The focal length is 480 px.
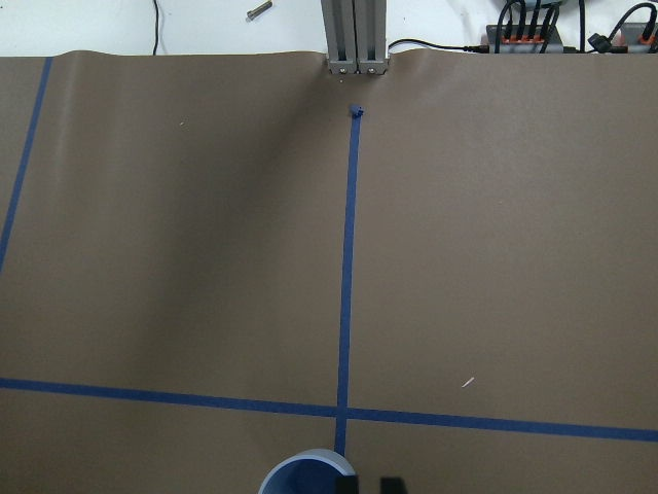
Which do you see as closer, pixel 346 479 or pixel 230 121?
pixel 346 479

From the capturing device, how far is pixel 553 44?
616 mm

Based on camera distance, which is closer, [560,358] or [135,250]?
[560,358]

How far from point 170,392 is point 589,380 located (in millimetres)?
409

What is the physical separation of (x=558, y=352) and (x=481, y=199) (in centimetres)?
16.9

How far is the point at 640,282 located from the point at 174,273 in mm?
475

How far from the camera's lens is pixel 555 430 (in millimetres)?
438

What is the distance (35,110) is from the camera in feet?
1.94

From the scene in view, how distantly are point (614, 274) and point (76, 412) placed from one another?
0.56 meters

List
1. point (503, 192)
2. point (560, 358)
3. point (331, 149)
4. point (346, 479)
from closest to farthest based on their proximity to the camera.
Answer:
point (346, 479) → point (560, 358) → point (503, 192) → point (331, 149)

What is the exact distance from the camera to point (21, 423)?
49.1 cm

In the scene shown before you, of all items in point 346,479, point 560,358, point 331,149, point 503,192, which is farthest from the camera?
point 331,149

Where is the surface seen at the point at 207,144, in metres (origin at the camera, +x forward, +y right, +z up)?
(0.553, -0.143, 0.117)

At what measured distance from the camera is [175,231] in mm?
529

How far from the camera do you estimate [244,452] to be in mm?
461

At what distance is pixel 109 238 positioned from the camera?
0.54 m

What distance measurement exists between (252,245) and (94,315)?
0.19m

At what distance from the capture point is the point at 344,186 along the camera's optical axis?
521mm

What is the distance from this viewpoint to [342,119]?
0.54 meters

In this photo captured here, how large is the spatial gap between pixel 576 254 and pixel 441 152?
172mm

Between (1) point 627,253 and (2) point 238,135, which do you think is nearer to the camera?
(1) point 627,253

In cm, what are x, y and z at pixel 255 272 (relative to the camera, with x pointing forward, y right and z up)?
(50.7, -8.0, -2.8)

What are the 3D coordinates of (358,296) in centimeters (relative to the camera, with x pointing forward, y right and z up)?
(48.8, 2.9, -5.3)
